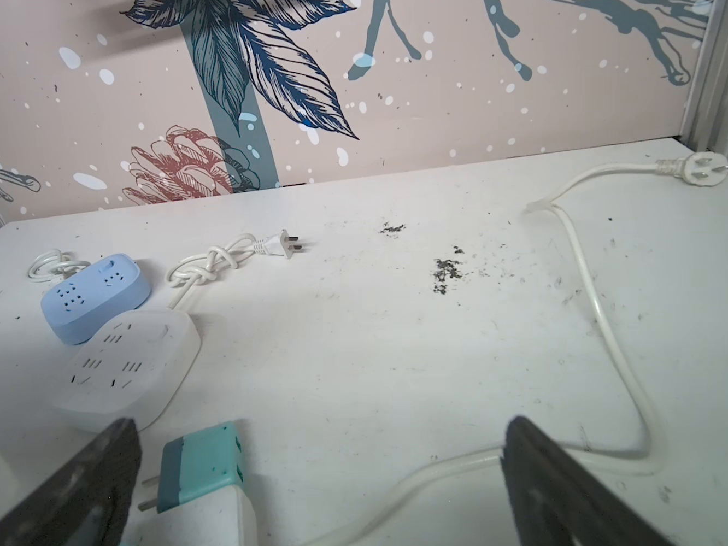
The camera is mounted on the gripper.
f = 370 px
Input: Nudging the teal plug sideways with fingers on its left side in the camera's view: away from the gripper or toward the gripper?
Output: toward the gripper
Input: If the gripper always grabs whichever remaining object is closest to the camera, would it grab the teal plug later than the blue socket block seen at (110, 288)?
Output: no
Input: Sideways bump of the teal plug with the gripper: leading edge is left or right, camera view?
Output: left
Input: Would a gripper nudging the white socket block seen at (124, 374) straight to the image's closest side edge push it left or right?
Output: left
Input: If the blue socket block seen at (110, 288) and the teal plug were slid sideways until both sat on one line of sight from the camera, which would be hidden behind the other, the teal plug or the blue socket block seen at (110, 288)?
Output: the blue socket block
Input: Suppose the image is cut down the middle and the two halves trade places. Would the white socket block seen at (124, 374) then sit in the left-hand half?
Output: no
